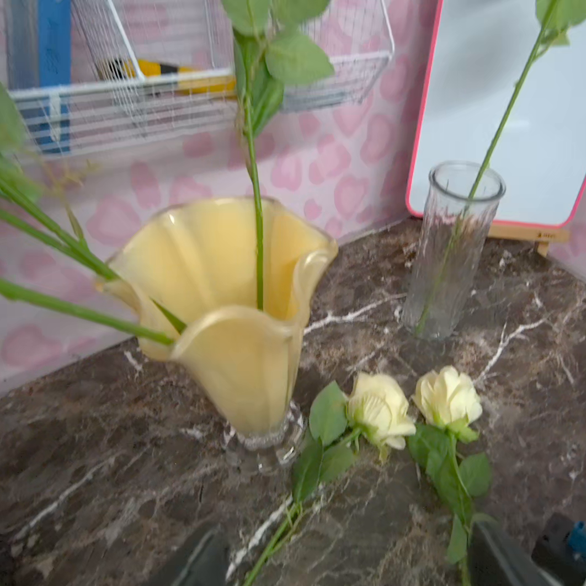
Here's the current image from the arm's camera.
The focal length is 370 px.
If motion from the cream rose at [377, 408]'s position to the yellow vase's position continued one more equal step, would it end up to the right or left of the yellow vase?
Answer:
Left.
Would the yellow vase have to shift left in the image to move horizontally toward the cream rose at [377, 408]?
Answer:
No.
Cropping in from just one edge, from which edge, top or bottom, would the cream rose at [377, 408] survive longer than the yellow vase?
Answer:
Top.
